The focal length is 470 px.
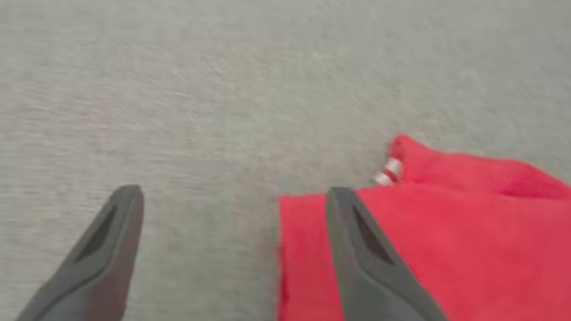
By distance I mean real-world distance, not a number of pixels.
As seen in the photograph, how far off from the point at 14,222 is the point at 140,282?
5.7 cm

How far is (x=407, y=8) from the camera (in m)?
0.30

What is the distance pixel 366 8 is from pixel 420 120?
9.0 cm

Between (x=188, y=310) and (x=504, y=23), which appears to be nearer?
(x=188, y=310)

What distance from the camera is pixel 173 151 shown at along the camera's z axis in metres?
0.21

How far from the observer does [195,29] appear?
252 mm

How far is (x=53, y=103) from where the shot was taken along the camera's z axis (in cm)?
20.8

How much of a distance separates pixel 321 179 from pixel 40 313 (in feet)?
0.50

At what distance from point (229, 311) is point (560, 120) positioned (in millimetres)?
203

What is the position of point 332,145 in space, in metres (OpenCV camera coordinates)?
(0.021, -0.007, 0.225)

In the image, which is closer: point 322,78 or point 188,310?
point 188,310

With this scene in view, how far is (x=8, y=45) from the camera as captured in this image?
221mm

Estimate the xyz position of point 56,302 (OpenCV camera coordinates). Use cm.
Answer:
(-3.8, 2.4, 7.5)

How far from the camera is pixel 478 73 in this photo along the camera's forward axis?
0.897ft

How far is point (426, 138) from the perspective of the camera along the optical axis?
238 mm

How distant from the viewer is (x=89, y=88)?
216 mm

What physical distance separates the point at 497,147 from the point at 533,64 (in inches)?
3.07

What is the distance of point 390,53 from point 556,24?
0.420ft

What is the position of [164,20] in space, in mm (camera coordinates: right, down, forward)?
(-68, -79, 251)

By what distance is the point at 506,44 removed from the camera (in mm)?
295

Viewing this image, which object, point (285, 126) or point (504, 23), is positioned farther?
point (504, 23)
